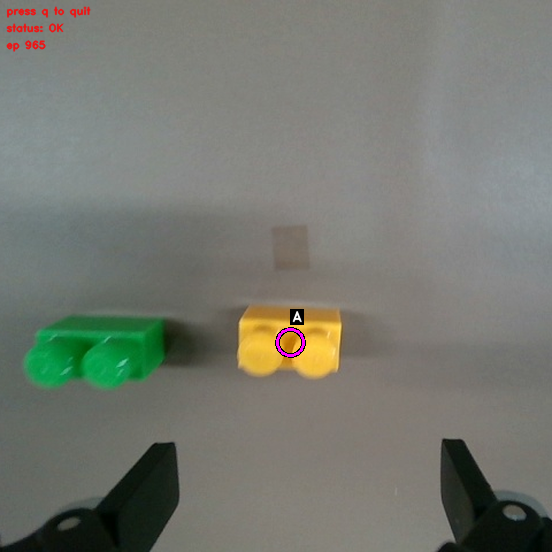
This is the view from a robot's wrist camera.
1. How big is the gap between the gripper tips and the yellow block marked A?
~116 mm.
